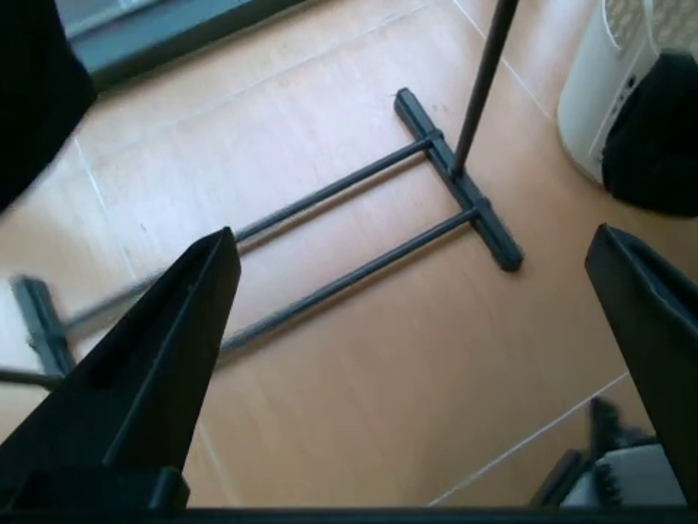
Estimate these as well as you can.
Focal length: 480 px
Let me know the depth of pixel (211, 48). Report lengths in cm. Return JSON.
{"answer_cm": 99.6}
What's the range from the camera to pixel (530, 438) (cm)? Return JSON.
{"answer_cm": 72.9}
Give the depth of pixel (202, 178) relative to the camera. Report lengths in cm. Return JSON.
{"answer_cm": 90.8}
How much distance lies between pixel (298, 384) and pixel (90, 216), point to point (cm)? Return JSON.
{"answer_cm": 49.6}
